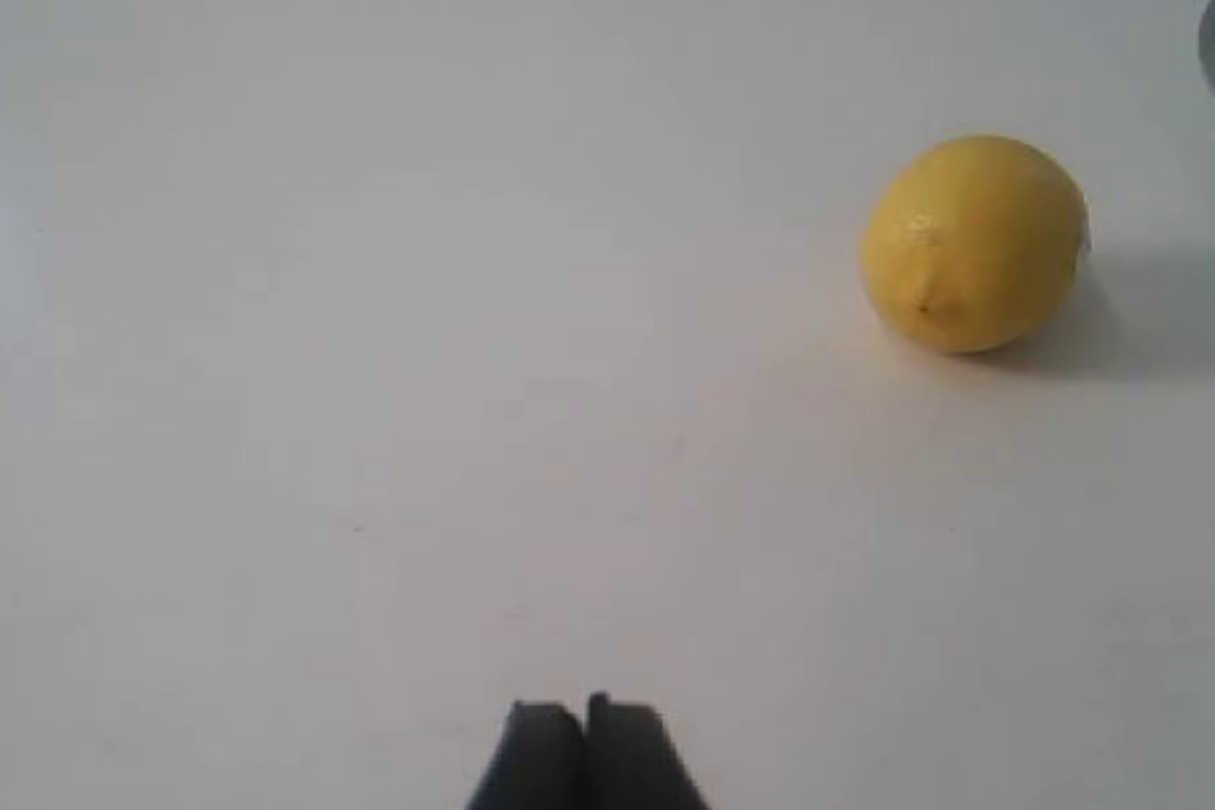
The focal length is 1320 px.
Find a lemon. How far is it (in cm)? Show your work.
Position in the image: (974, 242)
Opposite edges: (934, 351), (1011, 141)
Span in pixels = √((1011 - 934)² + (351 - 141)²) = 224 px
Actual span ≈ 5.8 cm
Depth = focal length · actual span / span in pixels = 1320 · 5.8 / 224 = 34.2 cm
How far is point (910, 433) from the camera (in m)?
0.34
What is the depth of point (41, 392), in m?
0.37
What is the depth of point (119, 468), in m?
0.35
